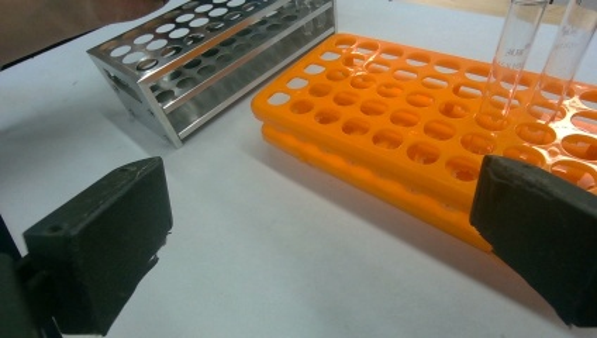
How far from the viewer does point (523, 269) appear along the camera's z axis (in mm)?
74

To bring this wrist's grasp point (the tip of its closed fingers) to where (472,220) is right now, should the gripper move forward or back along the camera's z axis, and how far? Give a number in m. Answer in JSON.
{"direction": "back", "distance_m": 0.026}

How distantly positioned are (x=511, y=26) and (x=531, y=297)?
0.139 m

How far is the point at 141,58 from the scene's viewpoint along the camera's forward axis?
252 mm

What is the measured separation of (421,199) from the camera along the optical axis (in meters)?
0.179

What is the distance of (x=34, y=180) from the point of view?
0.921 ft

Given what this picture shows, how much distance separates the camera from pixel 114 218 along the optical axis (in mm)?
65

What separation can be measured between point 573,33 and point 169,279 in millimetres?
262

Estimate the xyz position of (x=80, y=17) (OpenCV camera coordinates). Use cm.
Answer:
(-20.3, -14.1, 28.4)

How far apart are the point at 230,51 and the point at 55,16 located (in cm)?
15.5

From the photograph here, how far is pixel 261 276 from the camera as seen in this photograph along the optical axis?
190 millimetres

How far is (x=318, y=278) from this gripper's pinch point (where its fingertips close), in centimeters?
9.4

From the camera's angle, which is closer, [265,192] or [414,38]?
[265,192]

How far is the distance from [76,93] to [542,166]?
46.8 centimetres

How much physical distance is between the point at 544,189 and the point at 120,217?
0.304 feet

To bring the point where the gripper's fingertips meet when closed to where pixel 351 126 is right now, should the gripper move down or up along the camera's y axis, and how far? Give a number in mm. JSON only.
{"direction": "up", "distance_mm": 35}

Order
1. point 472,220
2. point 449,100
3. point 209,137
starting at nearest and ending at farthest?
point 472,220
point 449,100
point 209,137

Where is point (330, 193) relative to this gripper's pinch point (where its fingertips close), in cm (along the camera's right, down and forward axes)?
(1.5, 1.2, 11.3)

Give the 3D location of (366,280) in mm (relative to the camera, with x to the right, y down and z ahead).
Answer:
(40, 66, 179)

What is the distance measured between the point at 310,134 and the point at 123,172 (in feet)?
0.455

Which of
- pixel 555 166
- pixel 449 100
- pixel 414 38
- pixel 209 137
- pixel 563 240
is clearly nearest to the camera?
pixel 563 240

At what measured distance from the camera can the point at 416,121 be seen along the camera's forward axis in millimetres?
193

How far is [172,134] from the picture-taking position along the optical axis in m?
0.271

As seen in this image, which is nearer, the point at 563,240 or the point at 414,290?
the point at 563,240

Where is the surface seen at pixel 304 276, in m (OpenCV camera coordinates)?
(0.004, 0.066, 0.186)

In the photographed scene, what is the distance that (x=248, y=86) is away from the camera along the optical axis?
313 millimetres

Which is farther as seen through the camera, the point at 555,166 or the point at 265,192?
the point at 265,192
